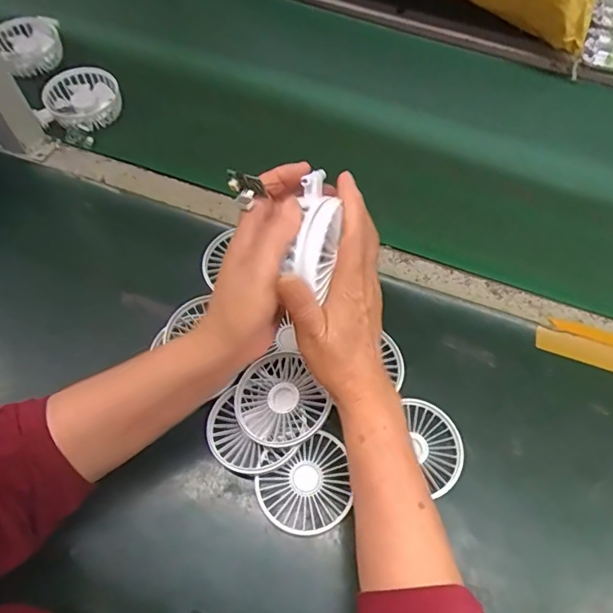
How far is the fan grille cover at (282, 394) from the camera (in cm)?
44.9
